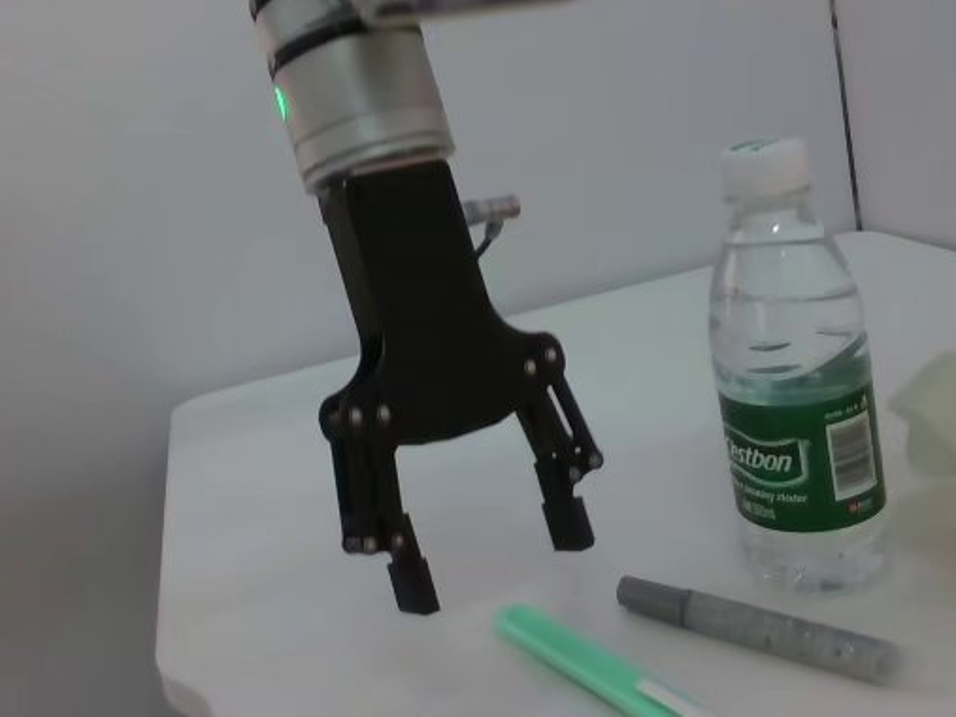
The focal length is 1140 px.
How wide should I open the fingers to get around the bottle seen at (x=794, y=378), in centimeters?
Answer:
6.0cm.
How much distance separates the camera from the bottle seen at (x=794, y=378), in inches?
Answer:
17.4in.
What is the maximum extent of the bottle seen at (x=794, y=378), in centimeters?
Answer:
17.9cm.
